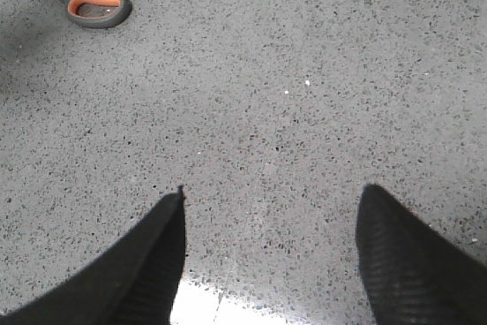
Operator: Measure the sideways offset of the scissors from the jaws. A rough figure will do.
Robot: It comes to 16 cm to the left.
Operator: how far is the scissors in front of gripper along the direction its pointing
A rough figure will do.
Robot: 34 cm in the pointing direction.
